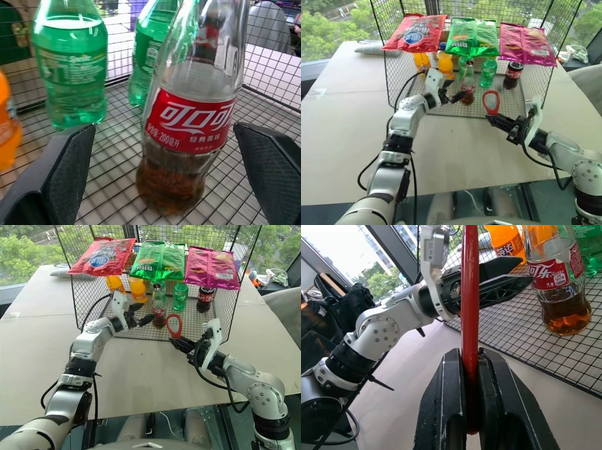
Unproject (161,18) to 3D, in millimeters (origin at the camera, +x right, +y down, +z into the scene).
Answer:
(10, -91, 199)

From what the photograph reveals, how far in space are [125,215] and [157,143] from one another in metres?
0.077

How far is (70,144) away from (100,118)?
157mm

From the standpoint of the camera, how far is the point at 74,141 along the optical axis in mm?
75

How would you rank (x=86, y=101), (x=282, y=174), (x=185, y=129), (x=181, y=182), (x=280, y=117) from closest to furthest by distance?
(x=282, y=174)
(x=185, y=129)
(x=181, y=182)
(x=86, y=101)
(x=280, y=117)

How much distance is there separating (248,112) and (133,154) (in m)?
0.189

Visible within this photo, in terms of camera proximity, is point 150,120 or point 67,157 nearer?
point 67,157

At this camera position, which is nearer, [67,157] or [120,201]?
[67,157]

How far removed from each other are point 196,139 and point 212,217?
0.302 feet

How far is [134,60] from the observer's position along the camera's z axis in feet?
0.750

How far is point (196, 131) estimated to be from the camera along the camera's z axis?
0.111 m

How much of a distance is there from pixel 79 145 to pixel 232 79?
0.260 feet

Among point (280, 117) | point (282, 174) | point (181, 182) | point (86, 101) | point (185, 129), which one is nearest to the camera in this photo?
point (282, 174)

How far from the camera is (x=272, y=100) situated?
326mm

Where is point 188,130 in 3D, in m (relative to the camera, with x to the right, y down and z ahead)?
(0.021, 0.010, 0.111)

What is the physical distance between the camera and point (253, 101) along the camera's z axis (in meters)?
0.320

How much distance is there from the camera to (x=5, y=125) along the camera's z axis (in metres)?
0.158

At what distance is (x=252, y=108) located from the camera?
0.307 meters

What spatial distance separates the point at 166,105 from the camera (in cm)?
11.0

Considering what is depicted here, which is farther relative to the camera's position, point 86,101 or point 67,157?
point 86,101

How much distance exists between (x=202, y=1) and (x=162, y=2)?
4.57 inches

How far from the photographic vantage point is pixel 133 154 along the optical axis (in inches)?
8.30

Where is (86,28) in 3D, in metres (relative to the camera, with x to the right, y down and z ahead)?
(-0.050, -0.066, 0.160)
